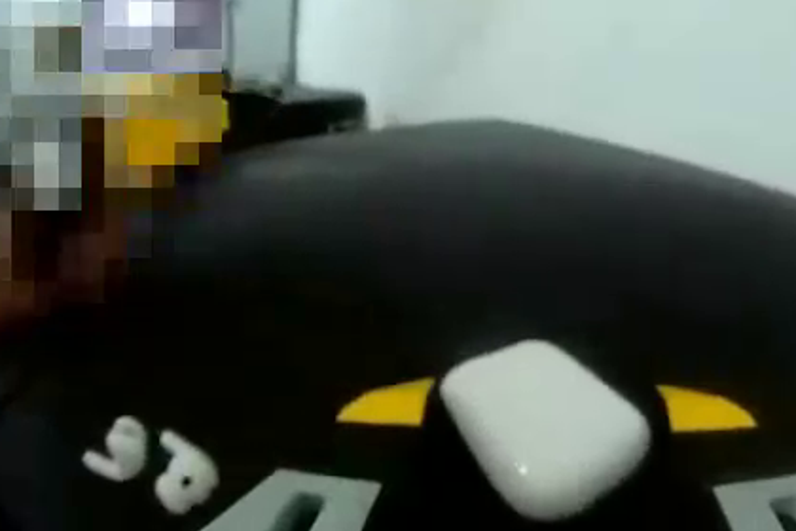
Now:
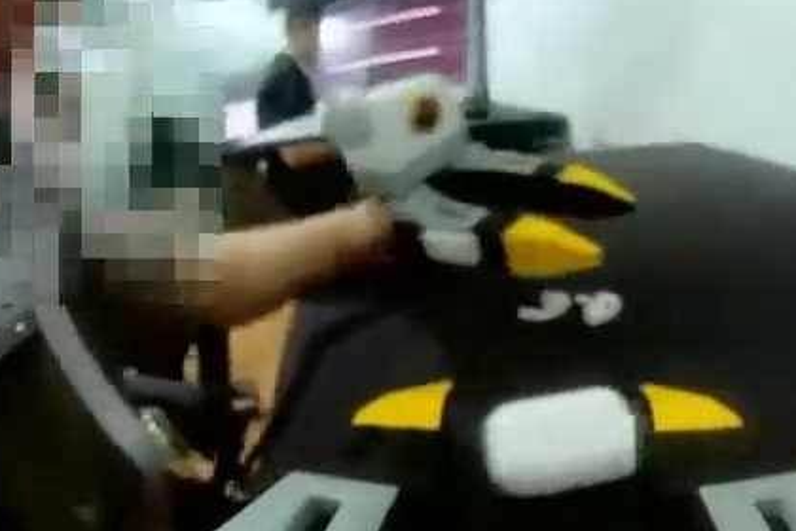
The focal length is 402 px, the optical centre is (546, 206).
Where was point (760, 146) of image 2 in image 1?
[582, 122]
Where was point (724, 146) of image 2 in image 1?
[536, 123]
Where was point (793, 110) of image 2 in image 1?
[626, 75]
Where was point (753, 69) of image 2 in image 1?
[576, 25]
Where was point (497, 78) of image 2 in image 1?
[304, 56]
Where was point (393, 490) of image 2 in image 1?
on the gripper
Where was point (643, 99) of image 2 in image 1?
[443, 70]
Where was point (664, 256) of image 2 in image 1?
[371, 329]
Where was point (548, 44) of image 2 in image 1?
[352, 13]
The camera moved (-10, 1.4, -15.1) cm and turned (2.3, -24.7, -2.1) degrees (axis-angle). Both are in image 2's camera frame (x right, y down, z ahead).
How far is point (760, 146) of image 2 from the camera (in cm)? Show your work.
Same point in image 1: (582, 122)
Lens distortion: too large to triangulate
Estimated depth ≈ 66.3 cm
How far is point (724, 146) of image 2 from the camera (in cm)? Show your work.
Same point in image 1: (536, 123)
Lens distortion: too large to triangulate
Estimated depth ≈ 75.5 cm
